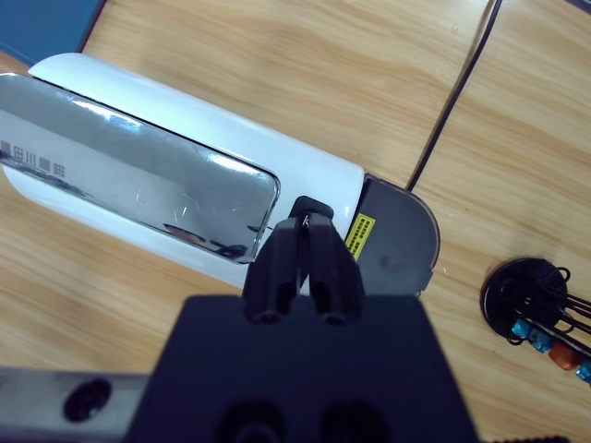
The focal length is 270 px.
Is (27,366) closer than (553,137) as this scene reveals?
No

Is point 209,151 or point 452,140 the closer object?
point 209,151

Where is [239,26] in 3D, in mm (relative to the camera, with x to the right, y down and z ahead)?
(-77, -252, 330)

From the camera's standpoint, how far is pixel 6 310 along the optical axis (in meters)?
0.39

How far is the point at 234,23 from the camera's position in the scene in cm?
33.0

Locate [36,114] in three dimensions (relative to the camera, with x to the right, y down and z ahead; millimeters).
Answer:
(-136, -61, 135)

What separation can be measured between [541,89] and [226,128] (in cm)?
39.4

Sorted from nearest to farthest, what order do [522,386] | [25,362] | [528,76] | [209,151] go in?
[209,151], [528,76], [522,386], [25,362]

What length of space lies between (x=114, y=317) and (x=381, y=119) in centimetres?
44.8

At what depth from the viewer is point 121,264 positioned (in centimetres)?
37.5

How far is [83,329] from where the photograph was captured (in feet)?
1.28

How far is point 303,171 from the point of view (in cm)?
14.1

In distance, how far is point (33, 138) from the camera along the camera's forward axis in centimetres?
13.5

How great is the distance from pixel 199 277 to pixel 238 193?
0.27 meters

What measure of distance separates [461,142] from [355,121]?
0.13m

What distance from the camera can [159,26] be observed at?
0.33m

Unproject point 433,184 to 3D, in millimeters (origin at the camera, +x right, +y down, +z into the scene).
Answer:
(164, -63, 344)

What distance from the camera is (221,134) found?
5.60 inches

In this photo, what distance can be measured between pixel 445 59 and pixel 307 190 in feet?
1.03

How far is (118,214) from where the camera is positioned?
0.472 ft

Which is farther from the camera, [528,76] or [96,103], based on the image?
[528,76]

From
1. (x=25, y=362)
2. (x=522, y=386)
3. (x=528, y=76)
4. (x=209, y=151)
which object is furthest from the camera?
(x=25, y=362)

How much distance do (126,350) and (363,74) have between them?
0.49 metres
